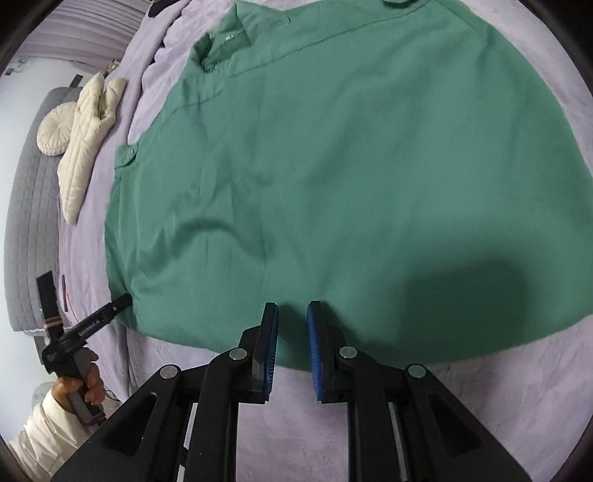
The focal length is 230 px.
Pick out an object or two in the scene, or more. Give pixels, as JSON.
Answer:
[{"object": "grey sofa", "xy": [26, 223]}, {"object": "round cream cushion", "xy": [56, 130]}]

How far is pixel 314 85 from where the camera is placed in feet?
0.418

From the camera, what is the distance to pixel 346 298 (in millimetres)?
120

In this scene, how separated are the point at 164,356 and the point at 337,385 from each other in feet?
0.761

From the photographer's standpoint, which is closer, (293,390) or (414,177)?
(414,177)

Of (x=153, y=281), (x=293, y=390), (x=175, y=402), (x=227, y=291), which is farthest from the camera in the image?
(x=153, y=281)

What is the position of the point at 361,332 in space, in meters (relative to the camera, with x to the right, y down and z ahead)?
(0.038, 0.043, 0.115)

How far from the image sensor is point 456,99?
0.083 meters

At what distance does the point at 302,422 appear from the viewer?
129 millimetres

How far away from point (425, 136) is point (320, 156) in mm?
63

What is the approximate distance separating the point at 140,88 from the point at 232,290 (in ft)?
1.637

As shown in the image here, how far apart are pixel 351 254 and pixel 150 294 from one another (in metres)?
0.216

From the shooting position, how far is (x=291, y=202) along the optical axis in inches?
5.24

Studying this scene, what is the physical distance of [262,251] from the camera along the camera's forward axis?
146 mm

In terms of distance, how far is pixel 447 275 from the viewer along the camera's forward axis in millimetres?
93

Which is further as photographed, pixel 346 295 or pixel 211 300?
pixel 211 300

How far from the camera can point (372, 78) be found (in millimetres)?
106

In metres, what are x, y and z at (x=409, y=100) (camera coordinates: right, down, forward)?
(0.069, -0.089, 0.098)
